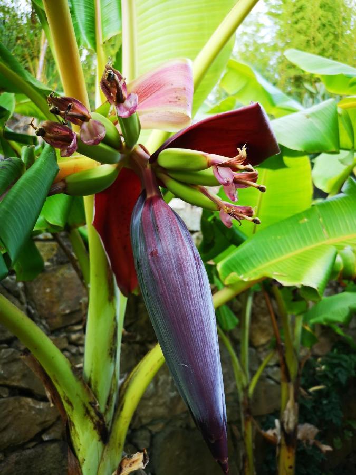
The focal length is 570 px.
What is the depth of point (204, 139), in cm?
56.0
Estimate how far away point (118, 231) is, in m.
0.668
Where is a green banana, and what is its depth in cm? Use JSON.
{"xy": [186, 192], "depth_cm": 56.3}
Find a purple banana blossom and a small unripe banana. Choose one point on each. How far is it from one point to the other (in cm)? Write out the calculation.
Purple banana blossom: pixel (181, 314), depth: about 48.2 cm
Small unripe banana: pixel (87, 181), depth: about 54.9 cm
Offset in the image plane: about 14.9 cm
Depth offset = 54.9 - 48.2 = 6.7 cm
Total distance = sqrt(offset in the image plane^2 + depth offset^2) = sqrt(14.9^2 + 6.7^2) = 16.3 cm
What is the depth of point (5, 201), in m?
0.477
